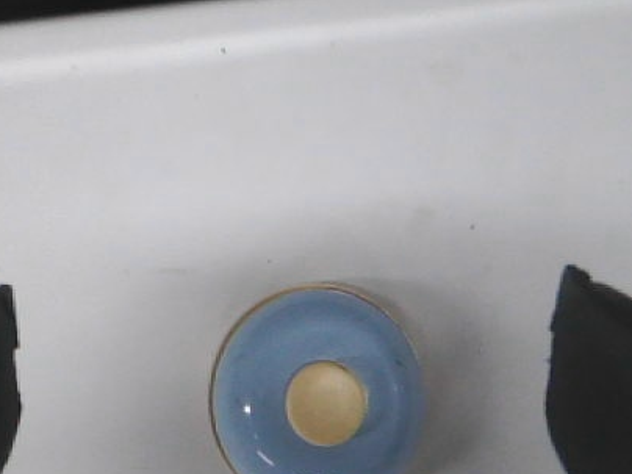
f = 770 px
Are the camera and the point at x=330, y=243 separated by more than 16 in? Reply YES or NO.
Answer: NO.
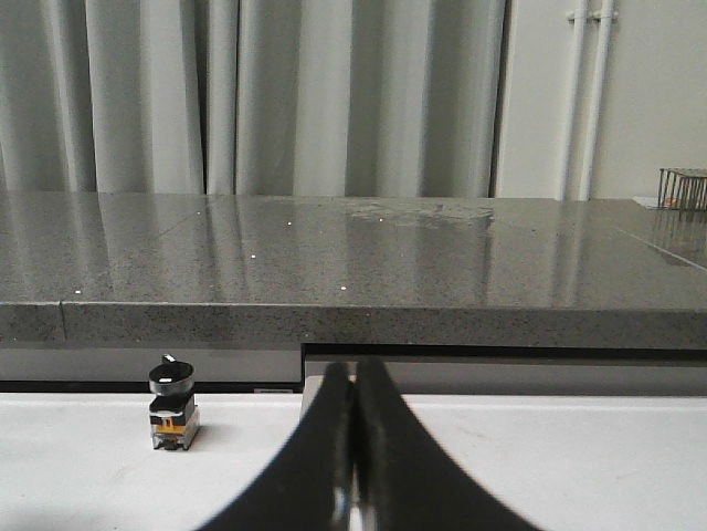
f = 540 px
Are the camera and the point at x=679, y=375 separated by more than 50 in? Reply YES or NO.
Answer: NO.
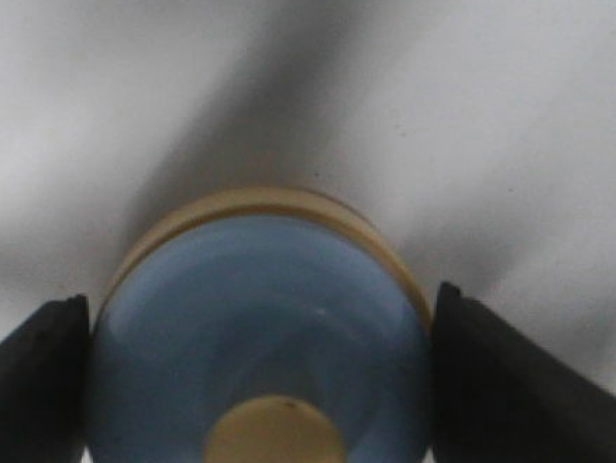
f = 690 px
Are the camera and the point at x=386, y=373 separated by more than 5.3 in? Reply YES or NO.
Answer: NO.
